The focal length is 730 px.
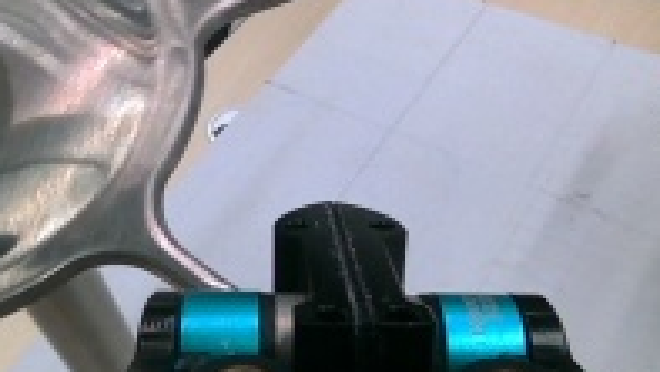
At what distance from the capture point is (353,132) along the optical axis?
0.643 m

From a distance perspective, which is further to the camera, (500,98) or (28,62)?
(500,98)

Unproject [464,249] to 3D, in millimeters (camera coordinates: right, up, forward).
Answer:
(100, -49, 562)

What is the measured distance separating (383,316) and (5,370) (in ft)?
1.665

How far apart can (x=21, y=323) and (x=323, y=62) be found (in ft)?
1.178

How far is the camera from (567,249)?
1.834 ft

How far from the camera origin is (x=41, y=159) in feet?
0.353

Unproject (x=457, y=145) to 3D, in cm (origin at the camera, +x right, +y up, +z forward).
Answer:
(10.5, 3.3, 62.8)

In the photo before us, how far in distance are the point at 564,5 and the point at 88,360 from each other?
2.216 ft

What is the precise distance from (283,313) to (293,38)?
669 millimetres

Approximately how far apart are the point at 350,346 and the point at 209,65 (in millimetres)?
665

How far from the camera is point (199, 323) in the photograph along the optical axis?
0.085 meters

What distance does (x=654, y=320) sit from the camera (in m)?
0.520

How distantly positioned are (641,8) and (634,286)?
1.074 ft

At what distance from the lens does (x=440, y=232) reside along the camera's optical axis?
573mm

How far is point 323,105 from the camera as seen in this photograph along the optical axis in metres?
0.664

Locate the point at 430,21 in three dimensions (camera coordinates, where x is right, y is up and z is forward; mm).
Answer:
(95, 158, 729)

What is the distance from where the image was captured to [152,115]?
113 millimetres

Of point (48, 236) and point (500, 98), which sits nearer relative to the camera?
point (48, 236)

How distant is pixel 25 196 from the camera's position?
10.5 cm
